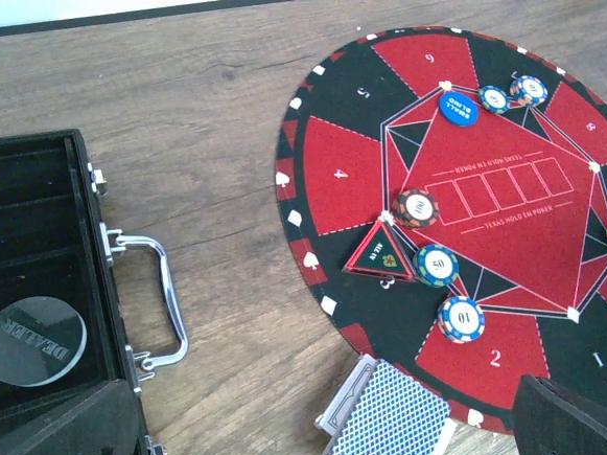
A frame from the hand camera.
<question>How far must the arm move sideways so the gripper is aligned with the small triangular marker? In cm, please. Reply in plain English.</question>
<answer>5.0 centimetres right, more or less.</answer>
<question>right shift needed to reach the black case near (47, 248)?</question>
<answer>nope</answer>
<question>Tell me how much farther the gripper must advance to line up with the black case. In cm, please. Reply in plain English.</question>
<answer>Looks like 21.0 centimetres.</answer>
